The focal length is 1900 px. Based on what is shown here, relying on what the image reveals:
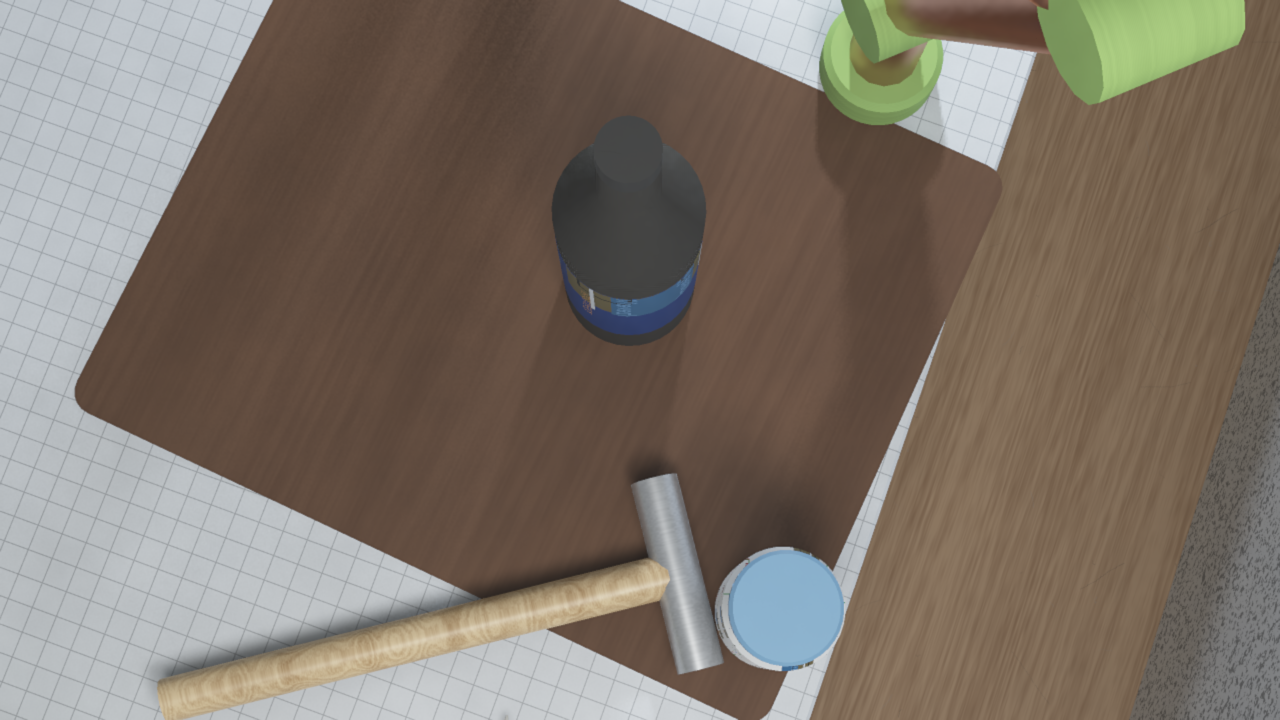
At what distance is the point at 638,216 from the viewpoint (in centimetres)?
87.8

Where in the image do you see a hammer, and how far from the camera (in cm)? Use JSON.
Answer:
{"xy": [486, 621], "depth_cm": 106.1}

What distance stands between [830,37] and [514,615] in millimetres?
379

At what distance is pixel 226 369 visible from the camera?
1.107m

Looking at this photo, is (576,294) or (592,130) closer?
(576,294)

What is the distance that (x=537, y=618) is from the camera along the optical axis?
41.84 inches

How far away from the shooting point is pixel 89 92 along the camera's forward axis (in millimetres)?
1133

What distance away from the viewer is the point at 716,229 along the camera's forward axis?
3.677 feet

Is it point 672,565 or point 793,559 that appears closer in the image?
point 793,559

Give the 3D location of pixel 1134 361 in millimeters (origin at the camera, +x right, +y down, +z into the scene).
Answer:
(447, 1, 1719)

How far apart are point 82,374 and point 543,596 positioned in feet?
0.987

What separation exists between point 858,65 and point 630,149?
1.010ft

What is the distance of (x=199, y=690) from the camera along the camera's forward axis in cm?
105.5

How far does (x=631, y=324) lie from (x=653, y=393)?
81 millimetres

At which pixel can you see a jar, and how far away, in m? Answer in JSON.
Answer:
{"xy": [780, 609], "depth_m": 0.971}

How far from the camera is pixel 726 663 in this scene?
108.3cm

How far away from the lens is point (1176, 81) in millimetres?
1758

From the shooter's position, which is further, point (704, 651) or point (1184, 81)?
point (1184, 81)

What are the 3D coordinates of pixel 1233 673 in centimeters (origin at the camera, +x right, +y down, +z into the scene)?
(44.7, 23.6, 143.0)
